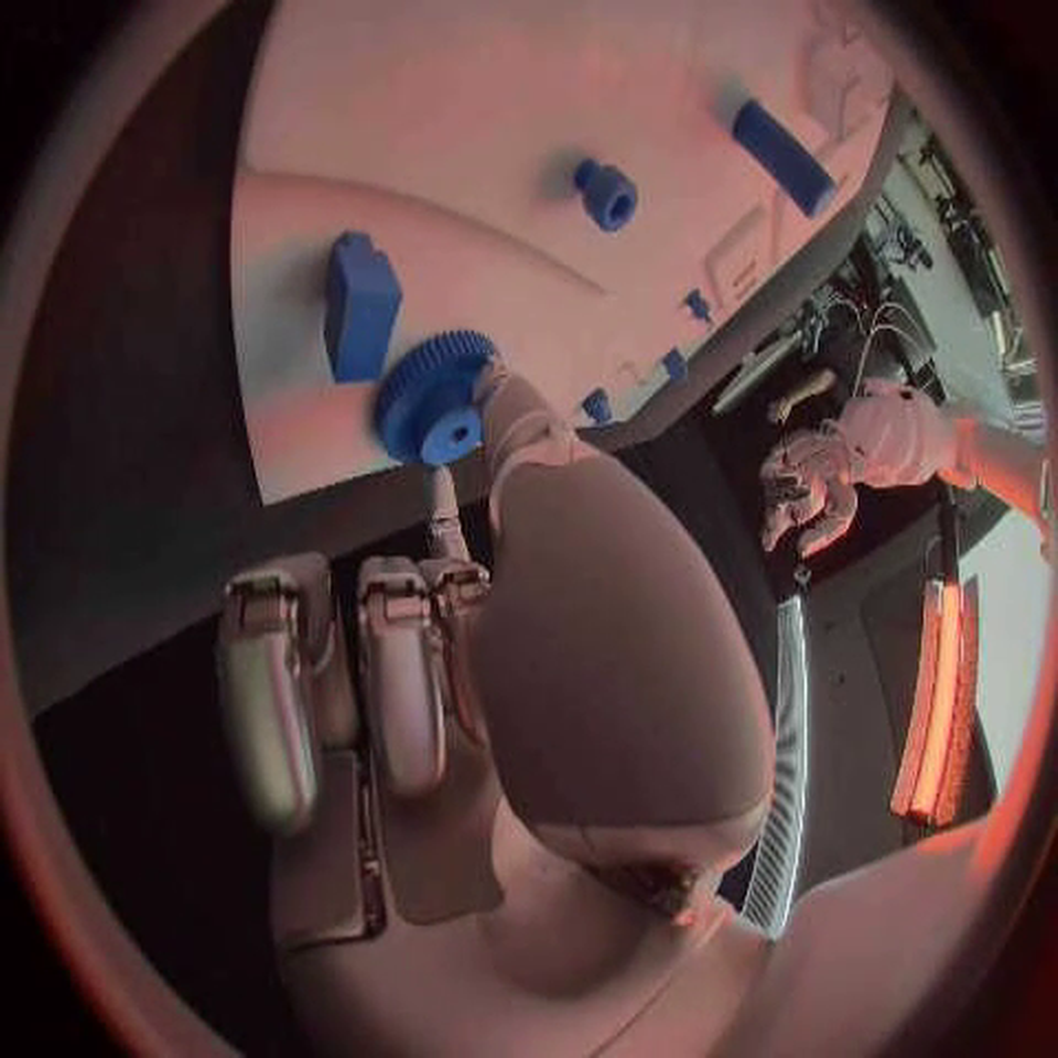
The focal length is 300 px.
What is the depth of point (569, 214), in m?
0.07
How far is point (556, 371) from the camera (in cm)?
16.8
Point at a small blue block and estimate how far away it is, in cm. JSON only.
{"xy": [362, 300], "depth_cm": 4.7}
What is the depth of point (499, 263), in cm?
8.3
